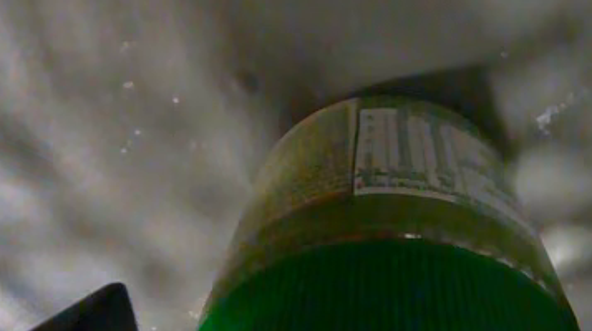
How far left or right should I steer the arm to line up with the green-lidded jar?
Right by 0.3 centimetres.

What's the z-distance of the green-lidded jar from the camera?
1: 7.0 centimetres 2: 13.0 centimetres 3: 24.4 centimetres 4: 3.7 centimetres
1: 7.0 centimetres

